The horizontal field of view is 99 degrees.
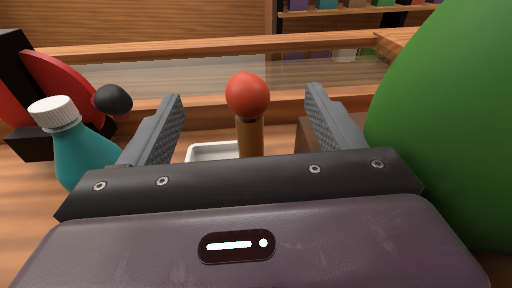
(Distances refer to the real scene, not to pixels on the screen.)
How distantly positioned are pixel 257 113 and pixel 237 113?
0.014m

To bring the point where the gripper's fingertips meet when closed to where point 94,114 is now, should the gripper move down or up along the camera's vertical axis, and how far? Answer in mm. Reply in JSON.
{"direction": "up", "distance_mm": 24}

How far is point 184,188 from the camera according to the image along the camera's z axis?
0.229 ft

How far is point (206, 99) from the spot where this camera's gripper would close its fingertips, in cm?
38.9

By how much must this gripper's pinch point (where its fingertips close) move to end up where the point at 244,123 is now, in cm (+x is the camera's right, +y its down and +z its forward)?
(0.1, 1.7, -0.1)

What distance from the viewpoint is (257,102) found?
0.144m

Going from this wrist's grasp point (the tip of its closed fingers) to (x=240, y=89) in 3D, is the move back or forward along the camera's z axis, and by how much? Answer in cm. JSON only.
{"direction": "back", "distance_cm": 1.8}

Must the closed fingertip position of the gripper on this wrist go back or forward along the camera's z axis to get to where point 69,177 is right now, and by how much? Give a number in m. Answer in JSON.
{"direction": "forward", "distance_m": 0.073}

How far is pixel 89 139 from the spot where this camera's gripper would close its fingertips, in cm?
18.9

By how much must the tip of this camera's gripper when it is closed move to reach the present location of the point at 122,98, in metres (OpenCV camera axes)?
(-0.197, -0.038, 0.179)

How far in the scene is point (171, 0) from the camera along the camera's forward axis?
2.935 metres

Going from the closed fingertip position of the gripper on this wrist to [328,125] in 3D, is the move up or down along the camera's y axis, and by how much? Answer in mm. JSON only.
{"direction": "down", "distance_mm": 22}

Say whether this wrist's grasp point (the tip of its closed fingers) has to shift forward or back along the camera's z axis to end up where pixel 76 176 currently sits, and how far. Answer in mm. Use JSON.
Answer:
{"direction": "forward", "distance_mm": 73}

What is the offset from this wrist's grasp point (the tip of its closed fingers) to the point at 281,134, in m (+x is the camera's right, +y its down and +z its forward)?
(0.070, 0.009, 0.366)

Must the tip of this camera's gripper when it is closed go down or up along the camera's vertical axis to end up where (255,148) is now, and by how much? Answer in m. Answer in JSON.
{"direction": "down", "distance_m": 0.035}

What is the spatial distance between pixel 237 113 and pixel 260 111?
0.052 feet

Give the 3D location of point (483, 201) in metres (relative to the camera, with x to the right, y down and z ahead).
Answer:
(0.073, 0.019, 0.071)

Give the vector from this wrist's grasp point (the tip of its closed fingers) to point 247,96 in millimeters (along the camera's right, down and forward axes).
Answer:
(3, 1, -19)

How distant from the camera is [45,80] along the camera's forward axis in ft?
1.221

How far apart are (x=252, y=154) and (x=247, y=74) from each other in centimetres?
6.4
